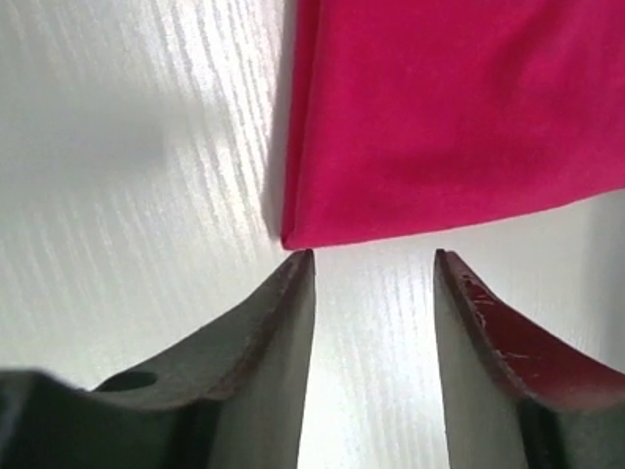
Of the point at (x=329, y=101) and the point at (x=19, y=457), is the latter farther from the camera? True or false?
false

Of the point at (x=260, y=276) and the point at (x=236, y=359), is the latter farther from the camera? True or false?
false

Of the point at (x=536, y=172) and the point at (x=59, y=347), is the latter farther from the camera? True or false?
false

Based on this photo, what's the distance between the point at (x=260, y=276) and the point at (x=59, y=347)? I need it in m.
0.061 m

Give me the range from the camera to the point at (x=142, y=315). I need it in m.
0.186 m

Please compute the straight-line distance between the point at (x=142, y=315) and the point at (x=536, y=172). I need it in m.
0.156 m

